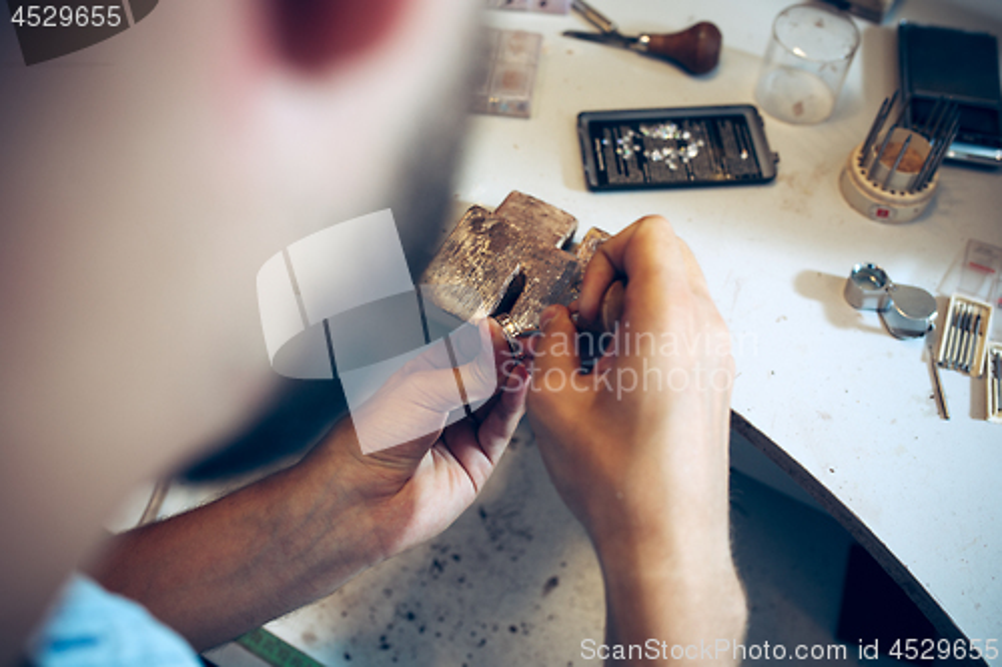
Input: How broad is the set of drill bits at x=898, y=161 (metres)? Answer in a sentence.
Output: I'd say 0.048 m.
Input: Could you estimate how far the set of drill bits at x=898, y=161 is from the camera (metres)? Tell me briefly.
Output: Depth: 0.385 m.
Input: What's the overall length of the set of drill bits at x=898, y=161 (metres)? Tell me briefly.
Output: Around 0.080 m, longest side.
